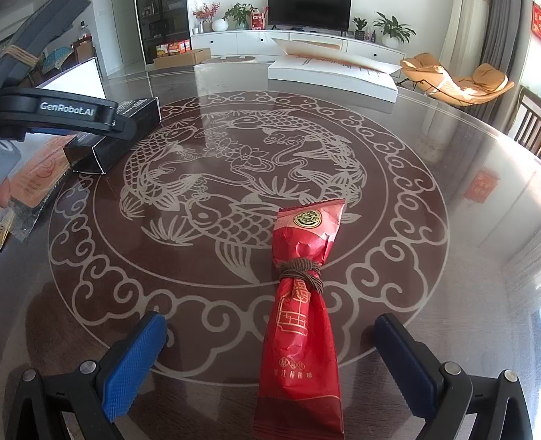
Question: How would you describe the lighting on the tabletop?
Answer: Bright, with glossy reflections

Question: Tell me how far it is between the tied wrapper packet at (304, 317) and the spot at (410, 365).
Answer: ~4.5 cm

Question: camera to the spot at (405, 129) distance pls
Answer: ~25.4 cm

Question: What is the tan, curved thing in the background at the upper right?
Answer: It looks like a tan chair with a curved, cushioned shape.

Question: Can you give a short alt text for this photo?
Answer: A red packet tied with a dark cord lies on a shiny dark table with an ornate circular design, between blue-tipped gripper fingers.

